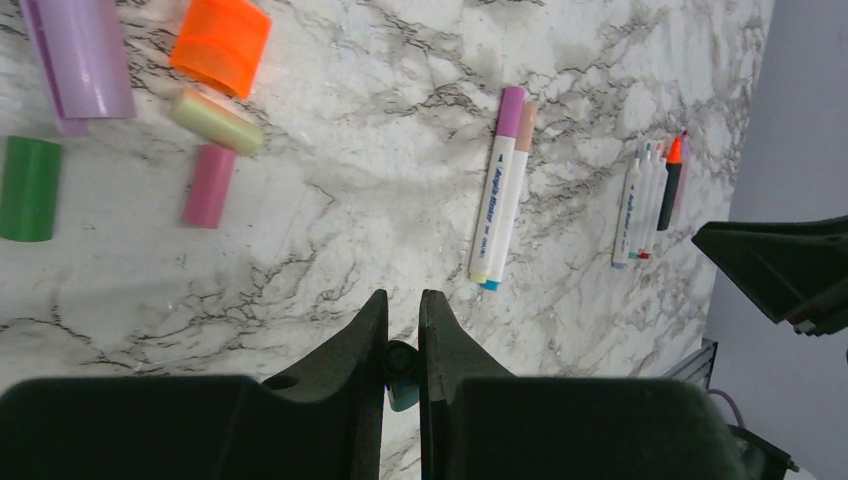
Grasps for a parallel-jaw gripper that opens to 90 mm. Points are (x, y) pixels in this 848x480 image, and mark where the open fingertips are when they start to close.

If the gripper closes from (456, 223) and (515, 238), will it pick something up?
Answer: Yes

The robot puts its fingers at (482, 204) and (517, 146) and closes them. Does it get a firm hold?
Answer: No

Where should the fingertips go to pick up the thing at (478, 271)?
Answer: [[468, 137], [536, 162]]

